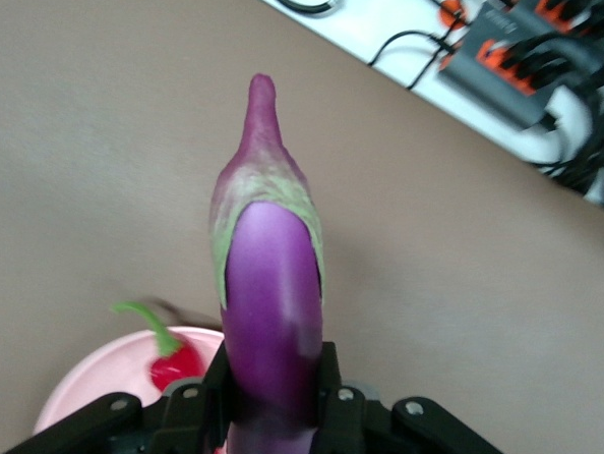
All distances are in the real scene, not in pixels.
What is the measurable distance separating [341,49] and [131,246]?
0.769ft

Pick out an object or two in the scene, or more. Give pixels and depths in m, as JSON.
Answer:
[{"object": "red chili pepper", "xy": [174, 362], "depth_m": 0.281}]

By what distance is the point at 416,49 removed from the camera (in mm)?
341

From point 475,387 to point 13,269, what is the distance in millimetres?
388

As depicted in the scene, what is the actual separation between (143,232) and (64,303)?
3.11 inches

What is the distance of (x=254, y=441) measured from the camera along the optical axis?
0.126m

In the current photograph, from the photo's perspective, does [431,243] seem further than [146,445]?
Yes

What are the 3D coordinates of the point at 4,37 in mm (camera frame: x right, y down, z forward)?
(-222, -141, 293)

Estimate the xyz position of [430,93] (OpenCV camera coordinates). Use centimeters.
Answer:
(11.2, -11.6, 34.2)

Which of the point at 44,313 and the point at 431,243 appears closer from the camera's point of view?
the point at 44,313

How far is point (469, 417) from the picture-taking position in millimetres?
344

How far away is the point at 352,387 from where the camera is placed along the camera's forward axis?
122 millimetres

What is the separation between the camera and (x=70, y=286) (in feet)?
0.975

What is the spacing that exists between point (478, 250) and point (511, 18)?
192 millimetres

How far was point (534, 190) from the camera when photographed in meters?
0.354

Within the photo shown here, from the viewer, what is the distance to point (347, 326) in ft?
1.080

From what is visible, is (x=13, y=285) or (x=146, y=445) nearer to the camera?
(x=146, y=445)

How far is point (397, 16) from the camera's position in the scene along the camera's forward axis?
33.8cm
